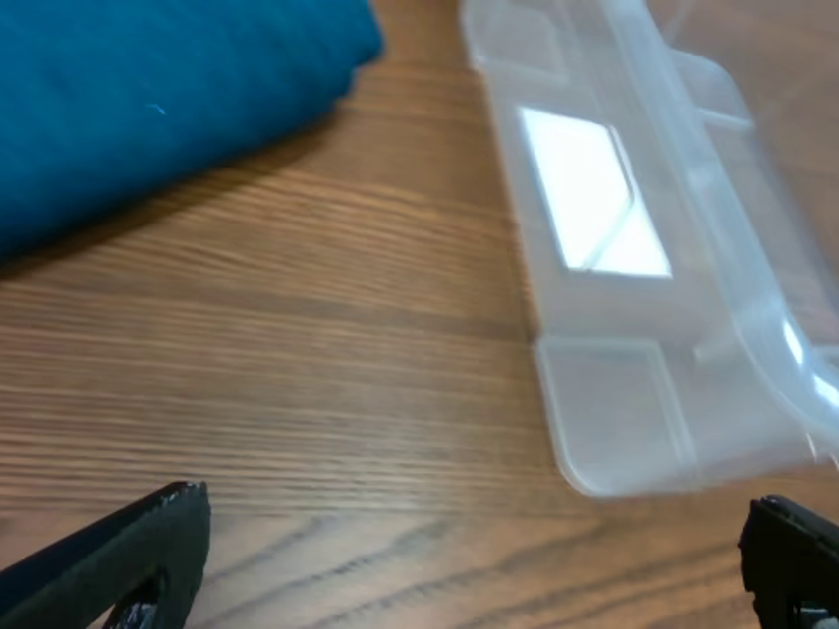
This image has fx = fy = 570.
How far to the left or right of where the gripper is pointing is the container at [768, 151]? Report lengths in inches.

Right by 8.7 in.

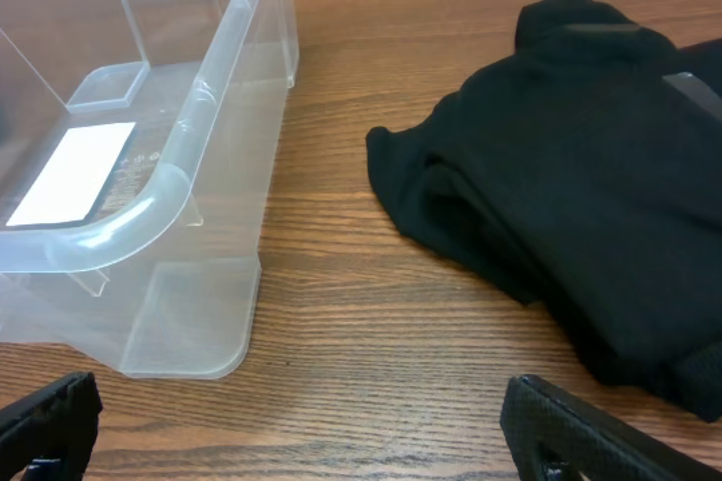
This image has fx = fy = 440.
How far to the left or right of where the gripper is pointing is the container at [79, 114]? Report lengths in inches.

Left by 8.8 in.

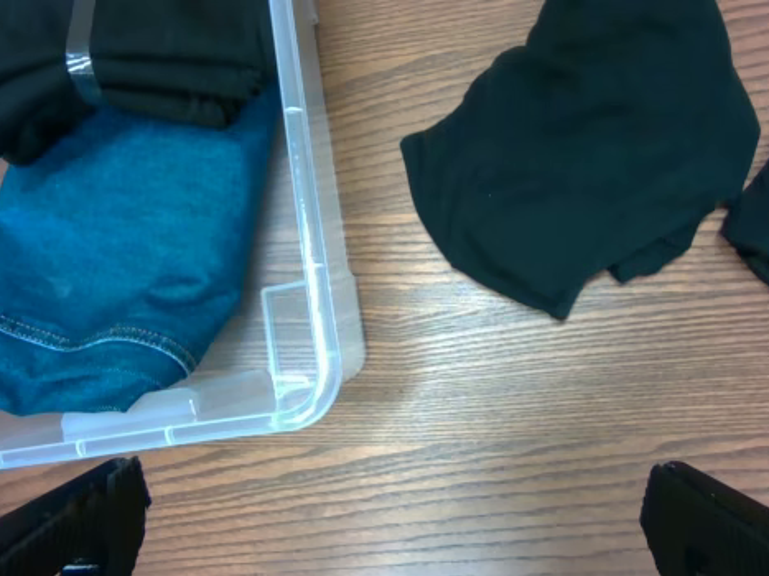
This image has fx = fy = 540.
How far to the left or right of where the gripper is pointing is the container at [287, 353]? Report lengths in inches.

Left by 3.1 in.

